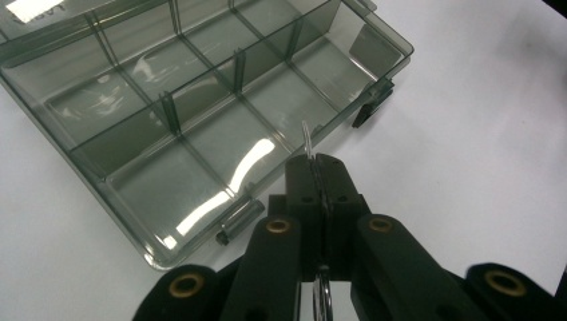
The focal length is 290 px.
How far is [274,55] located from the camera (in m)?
0.20

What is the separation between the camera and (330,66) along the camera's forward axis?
225mm

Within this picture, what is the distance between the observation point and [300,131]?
7.80 inches

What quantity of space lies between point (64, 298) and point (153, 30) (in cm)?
16.2

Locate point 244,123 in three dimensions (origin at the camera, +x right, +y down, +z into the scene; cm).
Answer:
(-2.6, -2.4, 19.1)

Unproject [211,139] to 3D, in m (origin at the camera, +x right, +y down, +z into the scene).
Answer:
(-0.045, -0.013, 0.182)

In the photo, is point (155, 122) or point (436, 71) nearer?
point (155, 122)

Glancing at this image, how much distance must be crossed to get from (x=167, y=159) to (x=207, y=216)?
41 mm

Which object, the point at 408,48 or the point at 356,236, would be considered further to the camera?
the point at 408,48

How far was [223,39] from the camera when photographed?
0.21 metres

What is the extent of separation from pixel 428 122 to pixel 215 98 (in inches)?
6.40

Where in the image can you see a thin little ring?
(305, 142)

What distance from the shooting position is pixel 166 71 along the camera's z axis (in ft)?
0.63

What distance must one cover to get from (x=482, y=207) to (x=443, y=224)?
1.51 inches

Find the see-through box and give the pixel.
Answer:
(202, 237)

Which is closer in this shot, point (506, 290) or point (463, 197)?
point (506, 290)

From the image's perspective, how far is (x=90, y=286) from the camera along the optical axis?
142 millimetres

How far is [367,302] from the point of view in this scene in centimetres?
6.8

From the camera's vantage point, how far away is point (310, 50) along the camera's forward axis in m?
0.23
